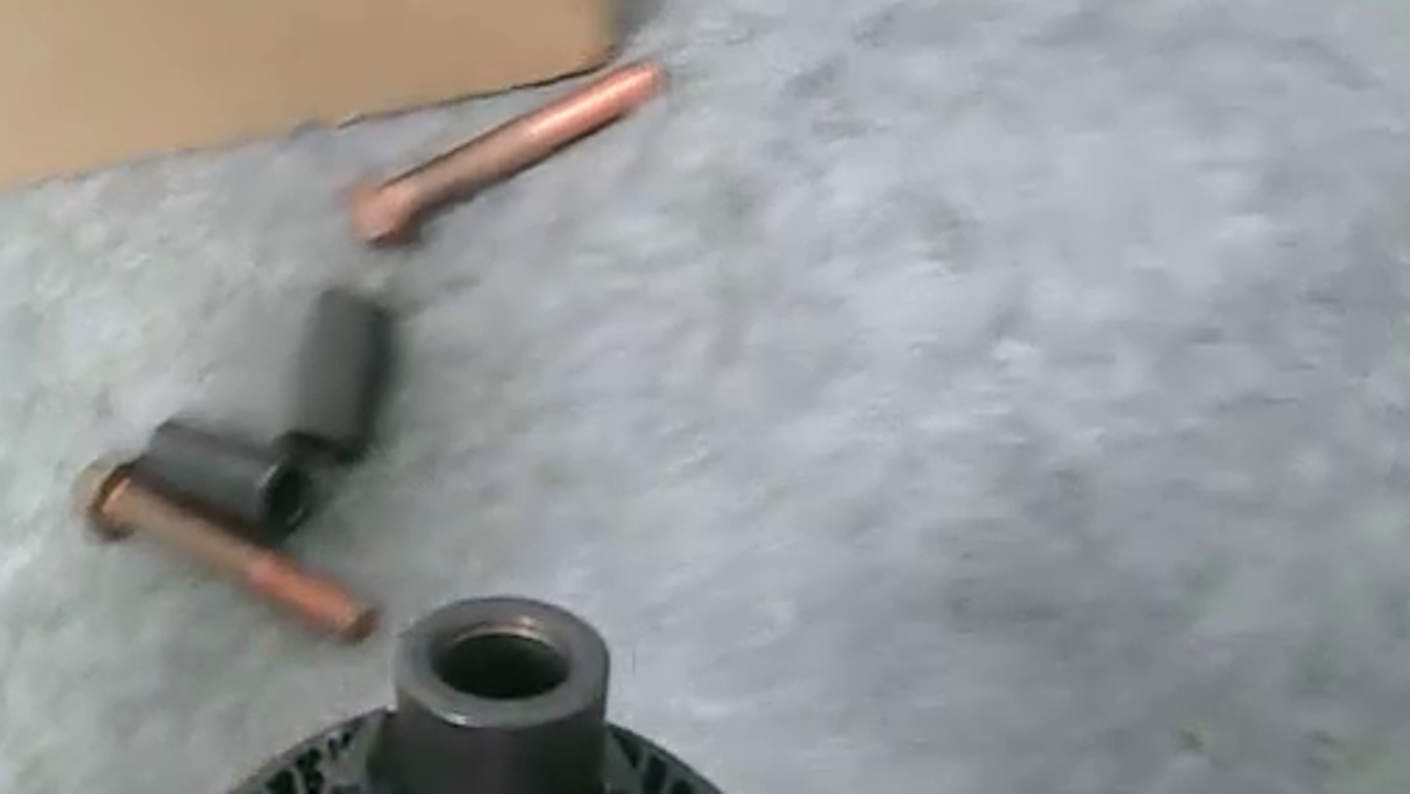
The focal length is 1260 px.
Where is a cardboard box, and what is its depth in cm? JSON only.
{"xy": [6, 34], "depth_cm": 28.0}
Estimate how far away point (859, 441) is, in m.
0.240
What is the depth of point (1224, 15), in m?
0.246
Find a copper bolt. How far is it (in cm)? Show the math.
Pixel: (391, 207)
Edges: (351, 225), (662, 86)
Size in the image = sqrt((662 - 351)^2 + (225 - 86)^2) = 341 px
Actual size: about 7.5 cm
Depth = focal length * actual size / size in the image = 1260 * 7.5 / 341 = 27.7 cm
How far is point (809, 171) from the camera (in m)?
0.263
